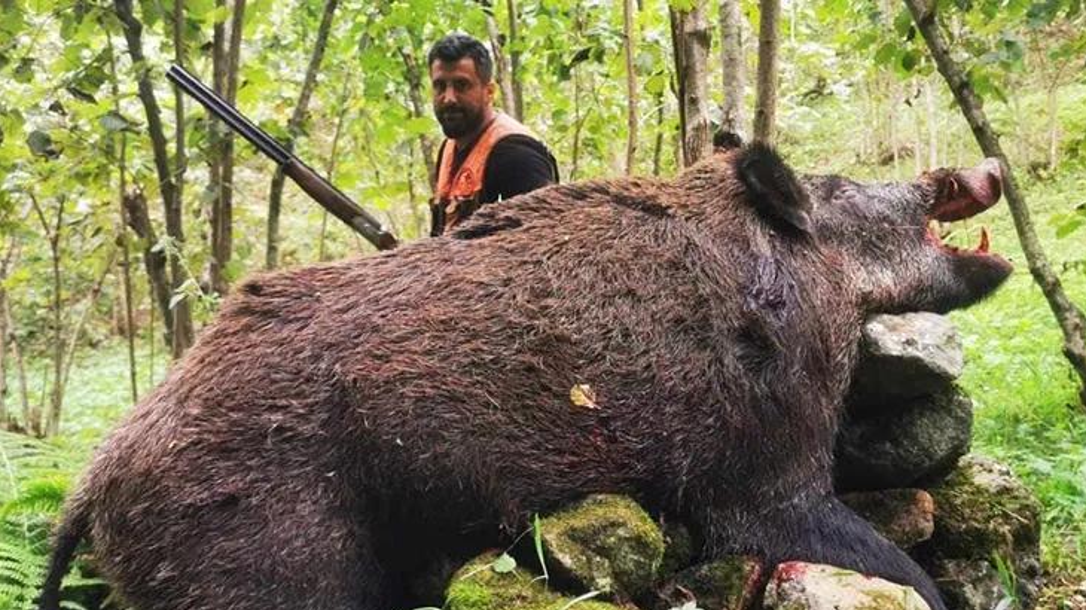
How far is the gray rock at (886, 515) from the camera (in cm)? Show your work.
Edges: (846, 505), (932, 498)
Real span ≈ 32.7 cm
Span in the image = √((932 - 846)² + (505 - 498)²) = 86 px
Focal length ≈ 960 px
Depth = focal length · real span / span in the image = 960 · 32.7 / 86 = 365.0 cm
